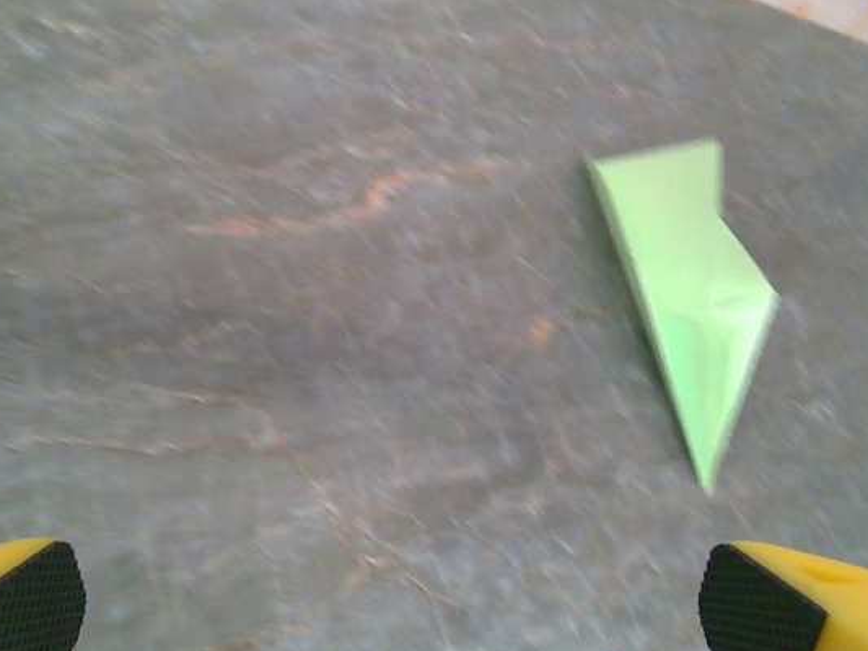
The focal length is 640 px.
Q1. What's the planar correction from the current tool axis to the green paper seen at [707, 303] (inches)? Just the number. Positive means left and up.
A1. (-7.2, -2.9)

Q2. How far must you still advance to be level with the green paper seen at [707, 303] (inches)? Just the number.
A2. 10.7

